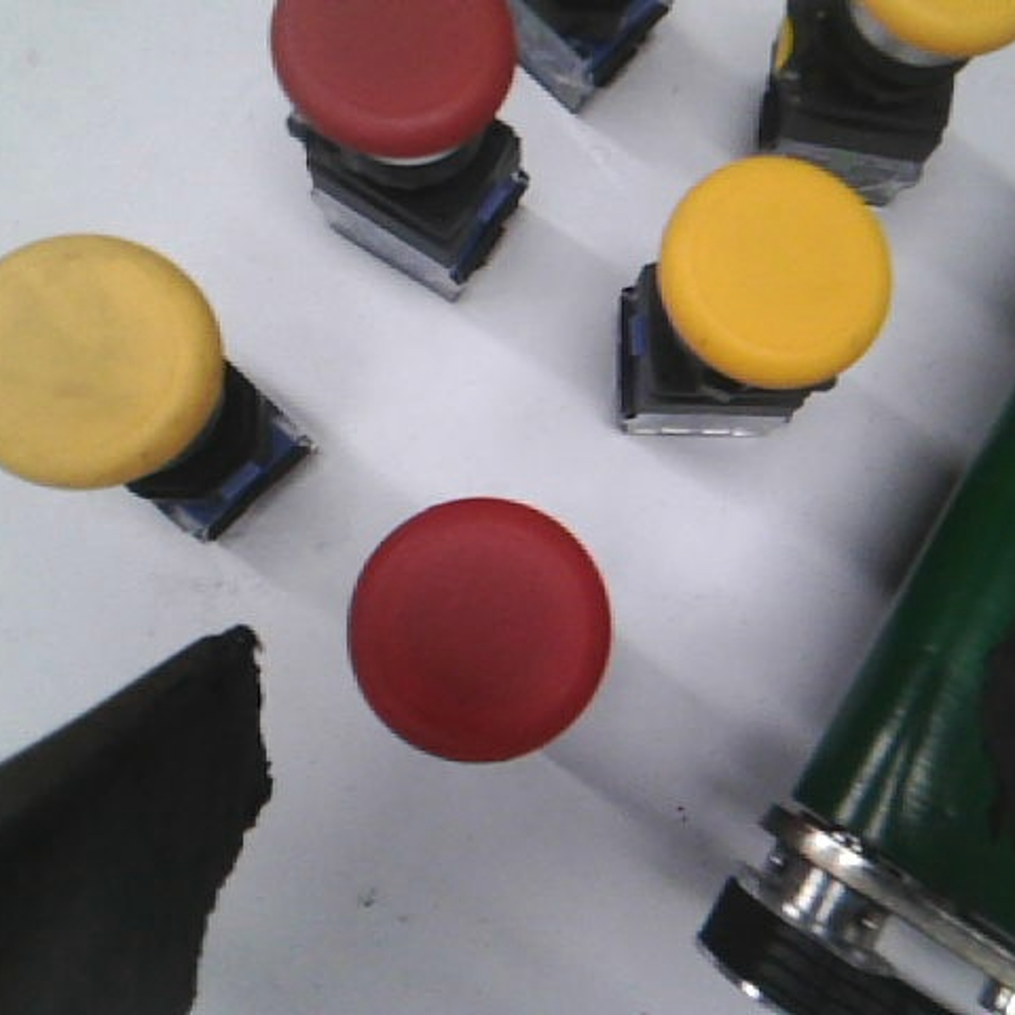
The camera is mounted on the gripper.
(1) From the camera's view, which side of the red button seen at (x=481, y=607) should I push, right or left, to slide it away from the yellow button seen at (x=777, y=263)?
Solution: right
(2) After rotating the image 180 degrees, would the red button seen at (x=481, y=607) be shown higher than the yellow button seen at (x=777, y=263)?
Solution: yes
(3) The arm must reach the yellow button seen at (x=777, y=263), starting from the red button seen at (x=481, y=607); which direction across the image is that, left or right?
Solution: right
